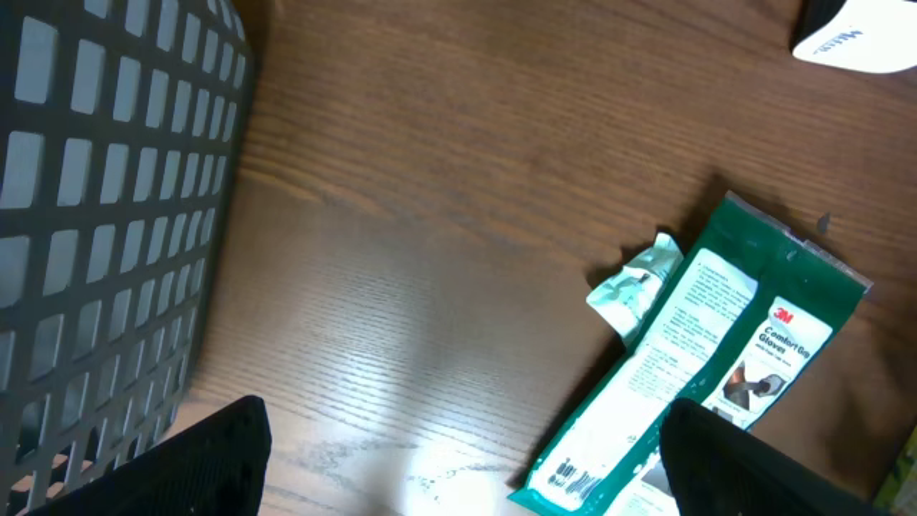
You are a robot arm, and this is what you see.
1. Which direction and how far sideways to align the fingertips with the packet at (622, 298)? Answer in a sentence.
With respect to the gripper tips, the lateral displacement of the packet at (622, 298) is 12.5cm to the right.
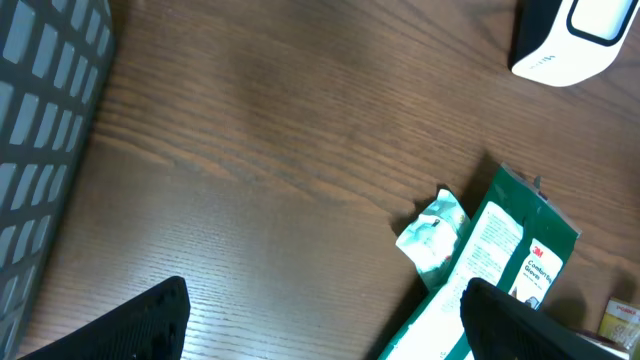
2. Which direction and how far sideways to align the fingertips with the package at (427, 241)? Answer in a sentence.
With respect to the gripper tips, the lateral displacement of the package at (427, 241) is 10.6cm to the right.
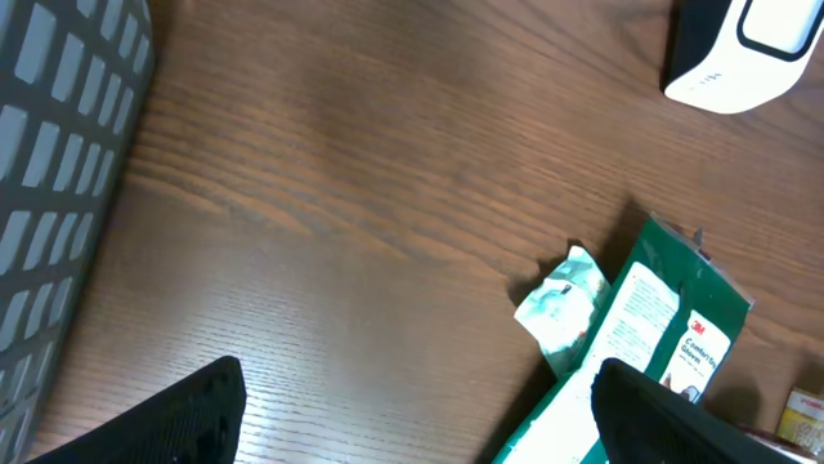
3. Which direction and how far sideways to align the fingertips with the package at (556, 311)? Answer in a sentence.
With respect to the gripper tips, the lateral displacement of the package at (556, 311) is 11.1cm to the right.
